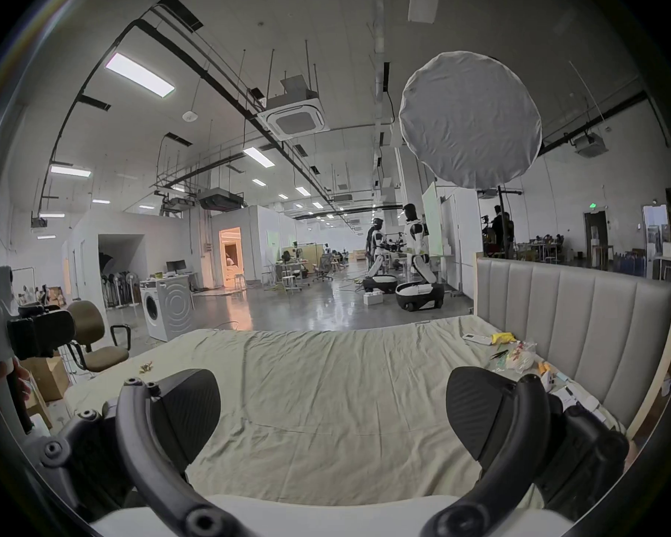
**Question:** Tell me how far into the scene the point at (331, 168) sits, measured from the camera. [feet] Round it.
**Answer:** 28 feet

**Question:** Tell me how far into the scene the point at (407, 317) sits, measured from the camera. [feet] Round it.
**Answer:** 9 feet

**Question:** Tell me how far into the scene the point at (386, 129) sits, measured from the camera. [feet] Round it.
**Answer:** 19 feet

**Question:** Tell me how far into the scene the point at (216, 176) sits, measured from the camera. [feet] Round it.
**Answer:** 22 feet

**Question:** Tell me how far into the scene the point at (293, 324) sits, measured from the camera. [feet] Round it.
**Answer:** 10 feet

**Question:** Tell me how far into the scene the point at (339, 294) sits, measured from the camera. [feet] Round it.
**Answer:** 16 feet

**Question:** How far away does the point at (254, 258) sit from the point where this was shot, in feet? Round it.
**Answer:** 24 feet

